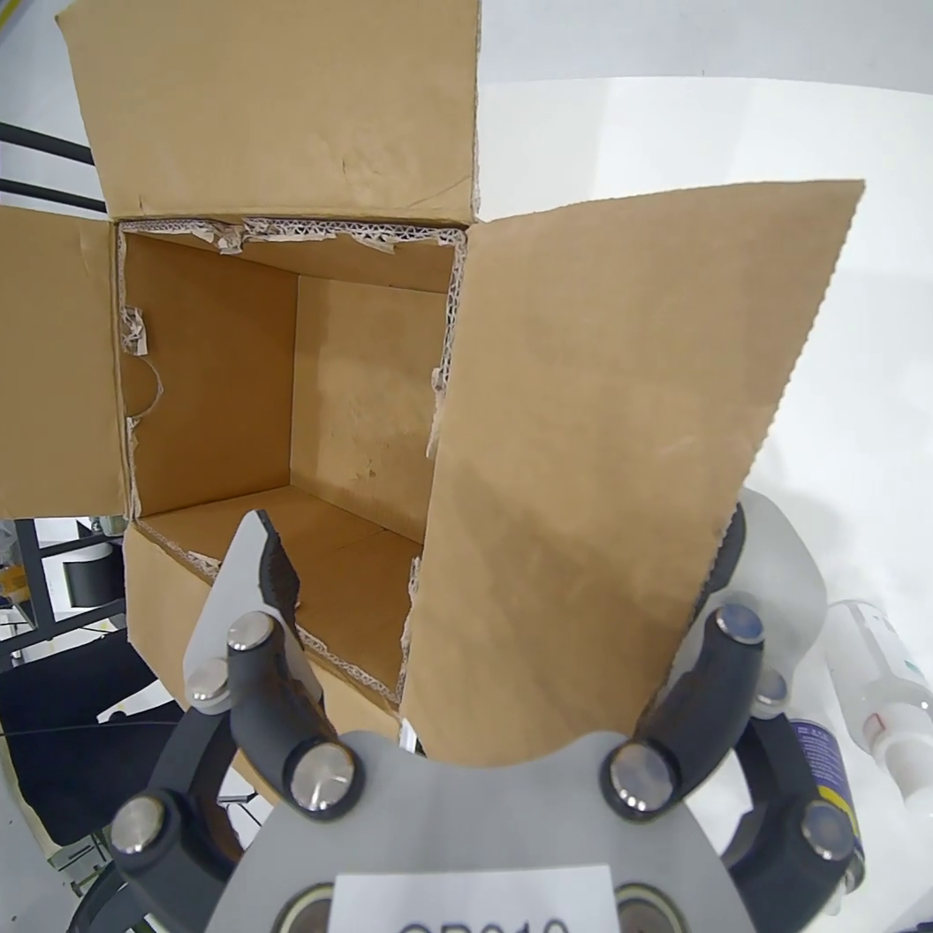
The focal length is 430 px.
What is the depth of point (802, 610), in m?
0.076
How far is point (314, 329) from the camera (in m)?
0.415
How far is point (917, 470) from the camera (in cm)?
22.5
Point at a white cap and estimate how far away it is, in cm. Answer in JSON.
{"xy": [914, 766], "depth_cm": 15.1}
